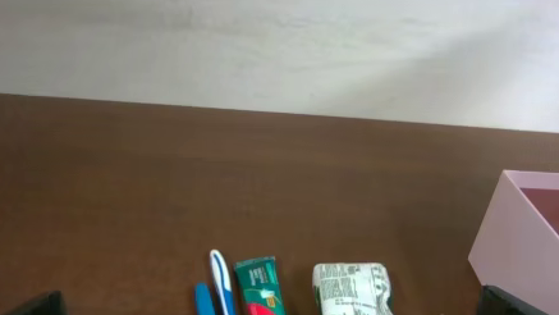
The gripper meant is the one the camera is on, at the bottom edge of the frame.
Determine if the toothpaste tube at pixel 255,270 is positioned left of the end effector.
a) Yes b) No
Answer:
a
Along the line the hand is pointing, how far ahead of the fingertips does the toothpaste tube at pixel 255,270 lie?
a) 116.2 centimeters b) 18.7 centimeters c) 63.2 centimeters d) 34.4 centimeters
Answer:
b
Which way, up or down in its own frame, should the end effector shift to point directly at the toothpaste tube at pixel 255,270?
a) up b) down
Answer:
b
